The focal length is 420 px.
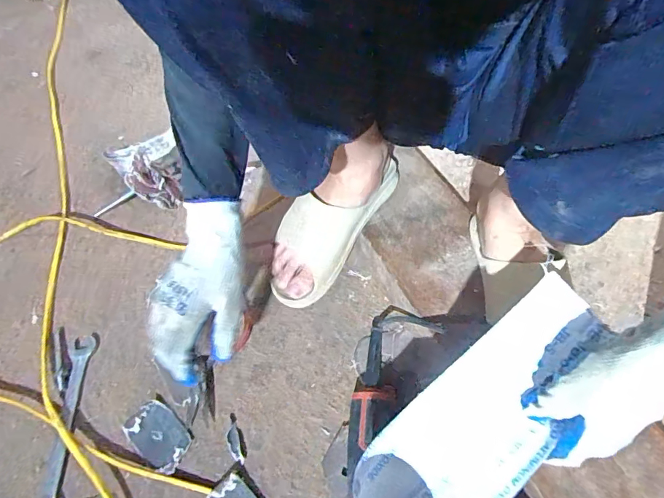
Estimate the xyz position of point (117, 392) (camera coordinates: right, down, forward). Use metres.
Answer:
(-0.235, 0.158, 0.466)

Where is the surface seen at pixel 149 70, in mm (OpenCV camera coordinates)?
(-329, -322, 783)

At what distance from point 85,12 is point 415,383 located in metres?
0.958

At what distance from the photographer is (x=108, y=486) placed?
415mm

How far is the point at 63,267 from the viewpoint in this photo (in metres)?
0.552

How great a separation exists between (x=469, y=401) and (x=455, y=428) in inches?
1.01

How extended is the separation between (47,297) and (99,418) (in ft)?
0.571

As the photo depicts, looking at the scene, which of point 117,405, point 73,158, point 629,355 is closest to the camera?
point 629,355

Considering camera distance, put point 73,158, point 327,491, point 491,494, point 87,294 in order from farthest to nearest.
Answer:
point 73,158 → point 87,294 → point 327,491 → point 491,494

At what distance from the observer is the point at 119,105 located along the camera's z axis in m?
0.732

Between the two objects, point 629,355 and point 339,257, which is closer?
point 629,355

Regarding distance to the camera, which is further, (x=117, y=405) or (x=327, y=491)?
(x=117, y=405)

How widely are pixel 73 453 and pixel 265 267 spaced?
0.915 feet

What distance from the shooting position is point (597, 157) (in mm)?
212

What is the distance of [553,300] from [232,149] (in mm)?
312

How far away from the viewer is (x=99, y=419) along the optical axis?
45.0 cm

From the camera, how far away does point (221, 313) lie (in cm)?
40.2

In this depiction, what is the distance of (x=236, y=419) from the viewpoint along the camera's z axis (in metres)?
0.448

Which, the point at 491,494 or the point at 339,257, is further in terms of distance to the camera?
the point at 339,257

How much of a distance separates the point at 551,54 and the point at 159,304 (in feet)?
1.215

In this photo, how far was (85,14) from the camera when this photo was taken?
87.8 centimetres

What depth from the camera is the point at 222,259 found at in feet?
1.326

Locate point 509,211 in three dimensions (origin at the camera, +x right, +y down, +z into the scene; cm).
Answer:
(17.5, -3.7, 40.8)
